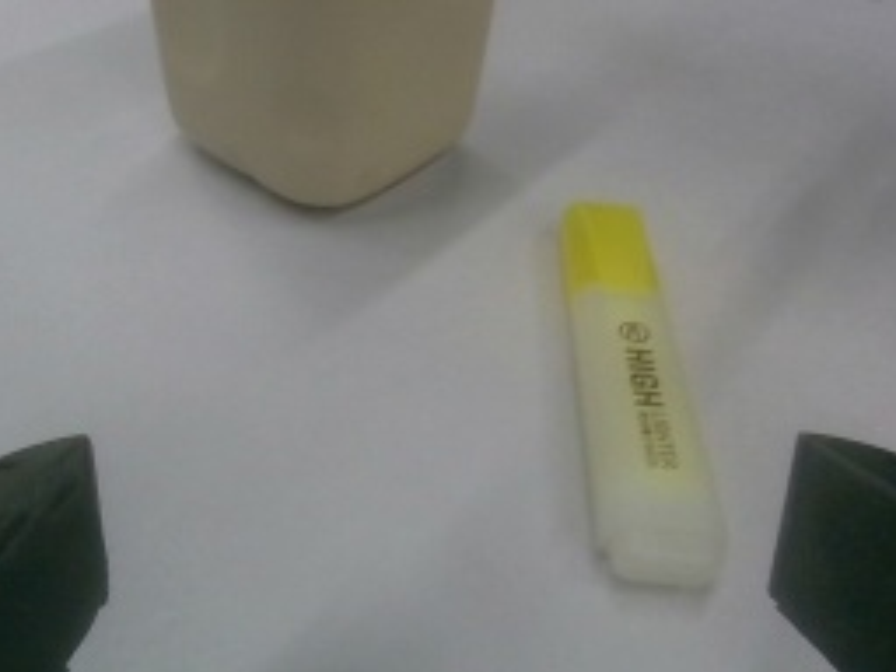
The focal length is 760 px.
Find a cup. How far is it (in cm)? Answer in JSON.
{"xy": [323, 89], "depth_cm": 19.4}
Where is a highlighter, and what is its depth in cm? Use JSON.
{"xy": [642, 400], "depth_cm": 17.0}
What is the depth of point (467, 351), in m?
0.20
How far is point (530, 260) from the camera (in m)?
0.23
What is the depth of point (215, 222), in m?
0.23
